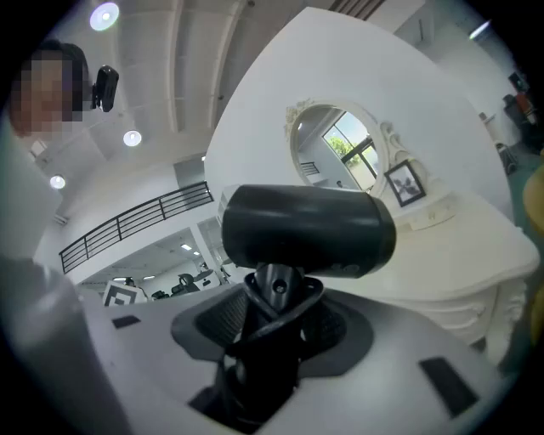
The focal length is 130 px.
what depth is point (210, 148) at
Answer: 2.251 m
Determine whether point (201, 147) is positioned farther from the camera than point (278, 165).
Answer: yes
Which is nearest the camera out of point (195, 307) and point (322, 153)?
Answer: point (195, 307)
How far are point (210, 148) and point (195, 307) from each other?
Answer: 2.915 m
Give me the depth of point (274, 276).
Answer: 0.086 m
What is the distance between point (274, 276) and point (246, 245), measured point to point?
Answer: 0.029 m
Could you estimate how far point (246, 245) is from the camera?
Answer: 0.092 m
